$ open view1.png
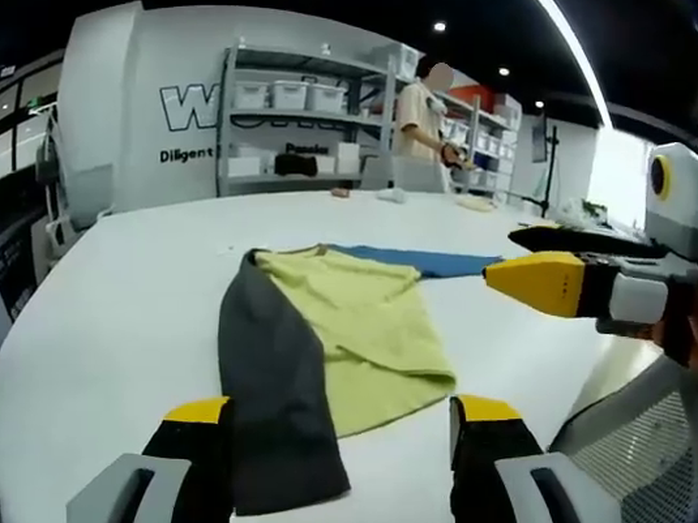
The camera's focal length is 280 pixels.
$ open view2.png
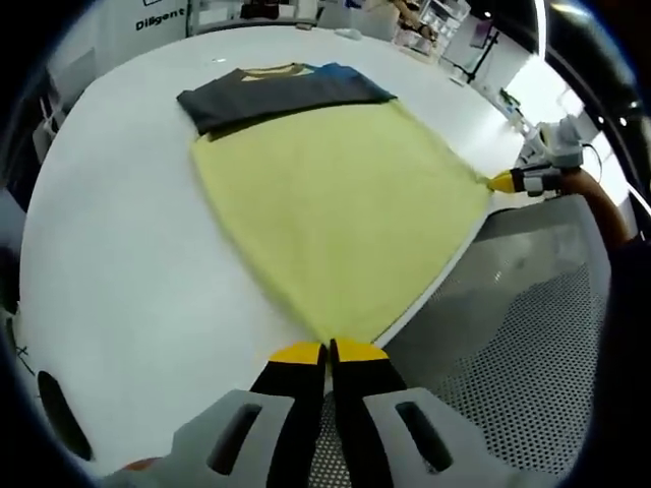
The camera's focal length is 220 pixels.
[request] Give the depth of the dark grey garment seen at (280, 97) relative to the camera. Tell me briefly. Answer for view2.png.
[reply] Roughly 9.4 in.
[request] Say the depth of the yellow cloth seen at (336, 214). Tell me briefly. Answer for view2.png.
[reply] Looks like 7.2 in.
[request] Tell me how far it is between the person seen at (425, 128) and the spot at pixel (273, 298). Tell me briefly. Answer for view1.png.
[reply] Roughly 64.1 in.
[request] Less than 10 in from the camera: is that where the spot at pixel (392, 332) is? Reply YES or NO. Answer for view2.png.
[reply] YES
